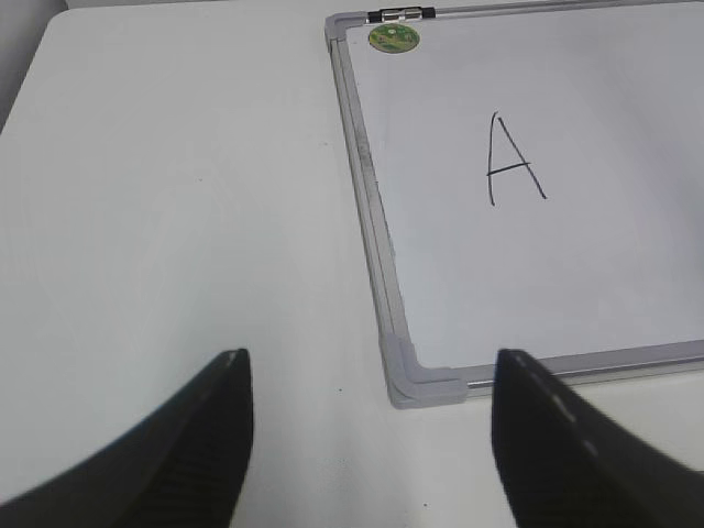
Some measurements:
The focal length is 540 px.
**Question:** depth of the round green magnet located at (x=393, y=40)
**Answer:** around 51.5 centimeters

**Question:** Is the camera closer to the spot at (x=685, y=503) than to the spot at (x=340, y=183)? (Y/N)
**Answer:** Y

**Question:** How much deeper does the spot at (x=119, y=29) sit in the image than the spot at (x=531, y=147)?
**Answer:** around 9.0 centimeters

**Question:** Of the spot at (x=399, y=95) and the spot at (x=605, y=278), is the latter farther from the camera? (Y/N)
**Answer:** N

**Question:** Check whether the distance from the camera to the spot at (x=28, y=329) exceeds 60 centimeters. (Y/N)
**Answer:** N

